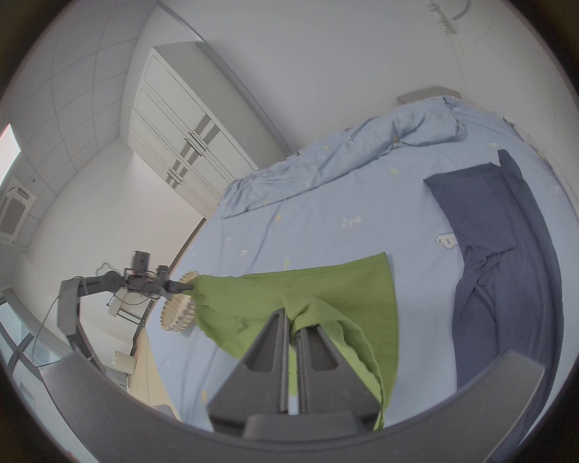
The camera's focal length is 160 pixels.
The spot at x=176, y=291 lies at roughly 380 millimetres from the camera.
Measured from the camera, the spot at x=349, y=167 is 527 millimetres away.
Measured point to point, the spot at x=321, y=256 and the spot at x=382, y=301 are 177 millimetres apart.
Relative to the spot at x=321, y=256, the spot at x=349, y=109 is further back by 710 millimetres.
From the viewpoint of this photo, the spot at x=148, y=228 is 2529 millimetres away.
The spot at x=382, y=301 has a depth from the camera of 224 millimetres.
